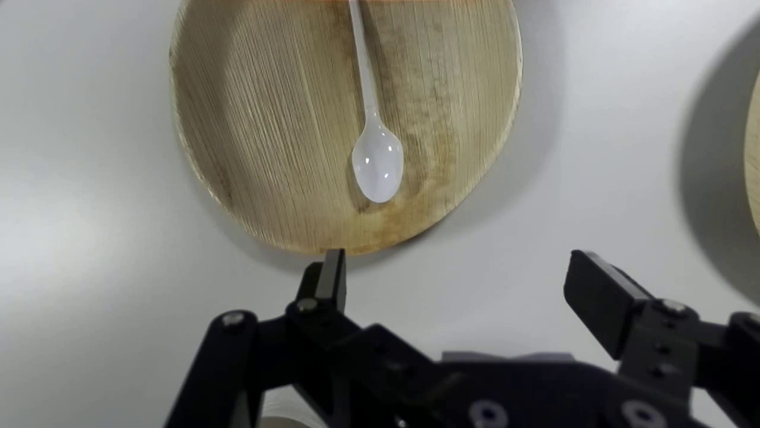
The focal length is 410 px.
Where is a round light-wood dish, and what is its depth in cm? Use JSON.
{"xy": [753, 116], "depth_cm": 23.3}
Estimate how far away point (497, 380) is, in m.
0.083
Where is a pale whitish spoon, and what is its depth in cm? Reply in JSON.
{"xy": [378, 150], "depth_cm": 28.5}
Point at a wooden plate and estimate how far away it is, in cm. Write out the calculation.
Pixel: (270, 116)
Edges: (177, 126), (510, 126)
Size in pixels = 510 - 177 = 333 px
Real size ≈ 23.7 cm
Depth = focal length · real size / size in pixels = 410 · 23.7 / 333 = 29.2 cm
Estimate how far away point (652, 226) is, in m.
0.277
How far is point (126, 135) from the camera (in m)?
0.332
